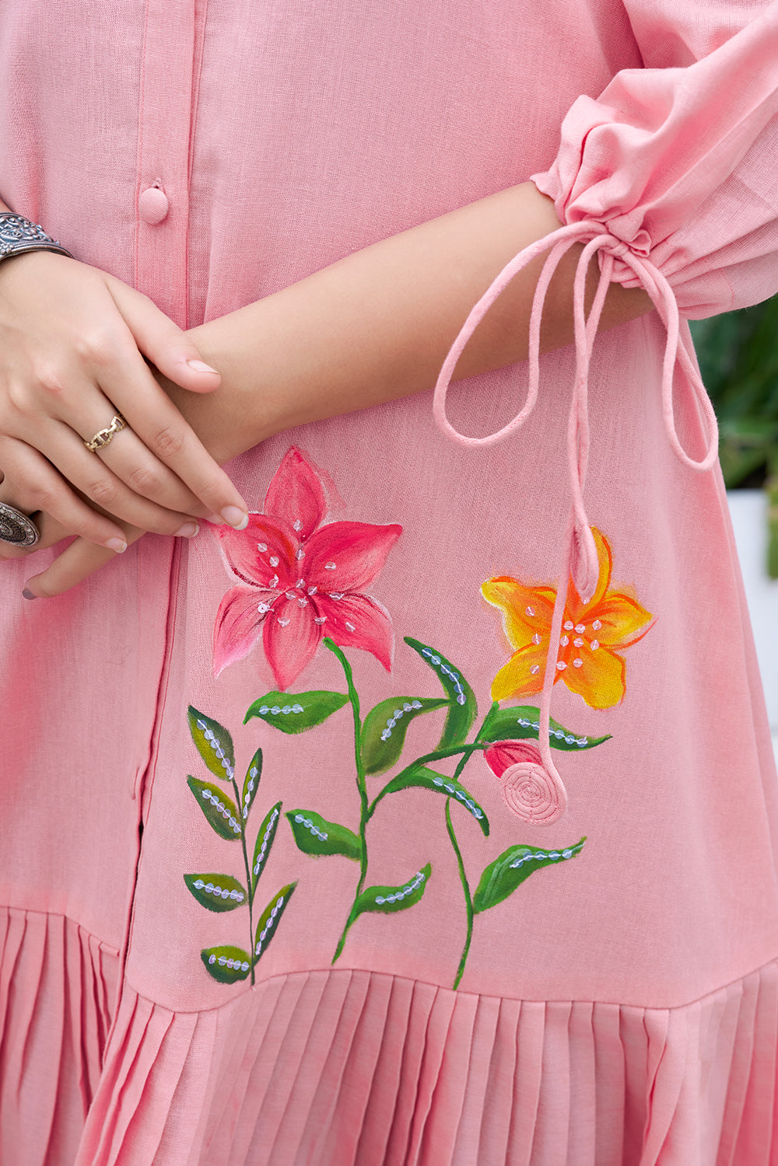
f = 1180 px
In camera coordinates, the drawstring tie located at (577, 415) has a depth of 49.6 centimeters.
